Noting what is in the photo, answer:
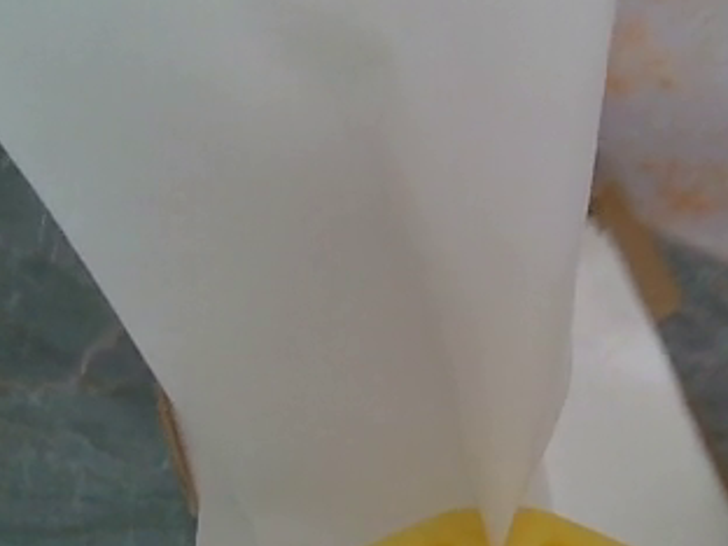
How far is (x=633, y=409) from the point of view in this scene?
0.39 meters

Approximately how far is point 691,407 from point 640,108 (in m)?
0.15

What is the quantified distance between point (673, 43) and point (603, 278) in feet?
0.37

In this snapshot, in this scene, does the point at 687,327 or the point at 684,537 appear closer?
the point at 684,537

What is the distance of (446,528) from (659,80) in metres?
0.32

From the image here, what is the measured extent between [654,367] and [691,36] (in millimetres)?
148

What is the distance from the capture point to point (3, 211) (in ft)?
1.35

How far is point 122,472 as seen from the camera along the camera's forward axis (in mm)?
383

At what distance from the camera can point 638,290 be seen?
0.41m

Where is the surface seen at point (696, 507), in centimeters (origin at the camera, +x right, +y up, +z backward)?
(14.3, -10.1, -38.4)

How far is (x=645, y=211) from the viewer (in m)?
0.45

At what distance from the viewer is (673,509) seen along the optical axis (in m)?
0.38

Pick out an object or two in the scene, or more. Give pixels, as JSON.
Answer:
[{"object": "white paper sheet", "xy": [332, 75]}]

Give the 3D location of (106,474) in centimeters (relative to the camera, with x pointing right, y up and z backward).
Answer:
(-10.0, -7.9, -38.3)

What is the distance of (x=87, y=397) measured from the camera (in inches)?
15.39

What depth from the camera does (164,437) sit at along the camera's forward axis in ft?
1.28

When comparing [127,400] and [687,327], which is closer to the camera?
[127,400]
